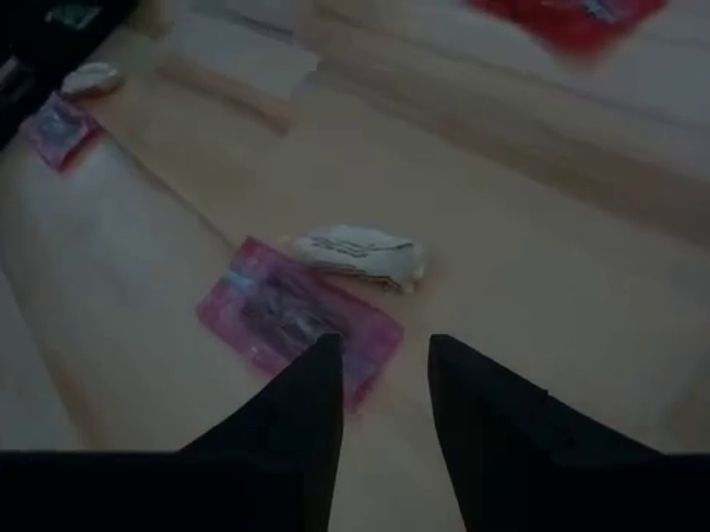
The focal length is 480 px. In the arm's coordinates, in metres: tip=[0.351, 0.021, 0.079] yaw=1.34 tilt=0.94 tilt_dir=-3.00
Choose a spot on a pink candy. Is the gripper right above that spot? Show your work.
Pink candy: at (296, 316)
Spot straight below the gripper: (482, 422)
Gap right in the picture ≈ -0.082 m
Gap up in the picture ≈ 0.056 m
Picture right, in the arm's axes = (cos(yaw), sin(yaw)) = (cos(1.34), sin(1.34)) = (0.229, 0.973)
Picture up, in the arm's axes = (-sin(yaw), cos(yaw)) = (-0.973, 0.229)
Move = gap right × picture right + gap up × picture up = -0.082 × (0.229, 0.973) + 0.056 × (-0.973, 0.229) = (-0.073, -0.067) m
Goal = tip + move = (0.351, 0.021) + (-0.073, -0.067) = (0.278, -0.046) m
Length of the move = √((-0.073)² + (-0.067)²) = 0.099 m
Lined up (within 0.02 m)? 0.099 ≥ 0.02, so no
